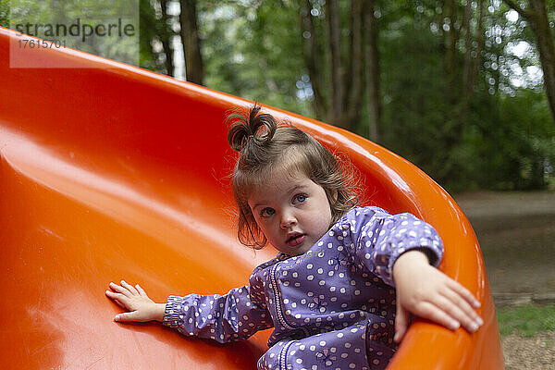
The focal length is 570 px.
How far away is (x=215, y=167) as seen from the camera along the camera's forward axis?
1680mm

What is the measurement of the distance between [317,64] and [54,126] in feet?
15.2

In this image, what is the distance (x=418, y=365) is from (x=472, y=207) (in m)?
3.49

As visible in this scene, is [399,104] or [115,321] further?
[399,104]

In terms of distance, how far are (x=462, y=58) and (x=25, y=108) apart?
4076mm

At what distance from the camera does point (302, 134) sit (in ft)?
3.51

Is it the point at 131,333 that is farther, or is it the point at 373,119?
the point at 373,119

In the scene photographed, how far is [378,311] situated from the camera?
2.99 ft

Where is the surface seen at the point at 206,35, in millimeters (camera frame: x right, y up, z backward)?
(-1059, 2235, -8578)

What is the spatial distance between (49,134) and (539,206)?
211 cm

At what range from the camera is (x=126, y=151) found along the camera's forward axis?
173 centimetres

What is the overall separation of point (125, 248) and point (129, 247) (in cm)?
1

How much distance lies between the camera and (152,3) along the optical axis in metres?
3.96

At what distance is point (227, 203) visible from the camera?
63.6 inches

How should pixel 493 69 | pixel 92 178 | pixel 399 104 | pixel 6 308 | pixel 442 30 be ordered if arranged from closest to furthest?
1. pixel 6 308
2. pixel 92 178
3. pixel 493 69
4. pixel 442 30
5. pixel 399 104

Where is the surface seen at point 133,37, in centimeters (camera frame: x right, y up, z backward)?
(-106, 108, -421)

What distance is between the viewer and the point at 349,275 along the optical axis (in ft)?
3.02

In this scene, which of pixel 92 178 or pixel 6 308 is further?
pixel 92 178

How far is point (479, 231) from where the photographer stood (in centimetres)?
295

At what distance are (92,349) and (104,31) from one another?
10.7ft

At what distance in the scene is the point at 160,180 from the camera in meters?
1.70

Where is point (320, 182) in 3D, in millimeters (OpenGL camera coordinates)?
(76, 4, -1009)

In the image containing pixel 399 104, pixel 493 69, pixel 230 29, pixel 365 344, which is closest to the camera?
pixel 365 344
